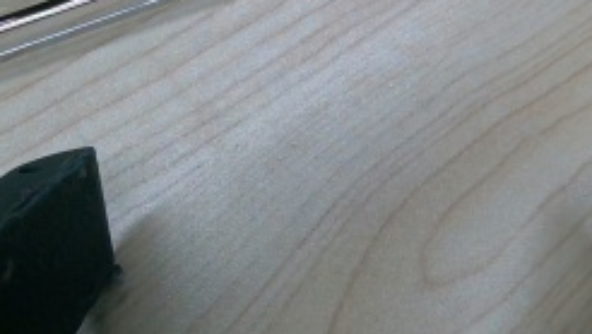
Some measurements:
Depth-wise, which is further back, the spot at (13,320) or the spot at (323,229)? the spot at (323,229)
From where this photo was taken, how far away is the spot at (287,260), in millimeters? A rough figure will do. 126 mm
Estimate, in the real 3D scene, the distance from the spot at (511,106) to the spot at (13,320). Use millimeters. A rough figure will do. 126 mm
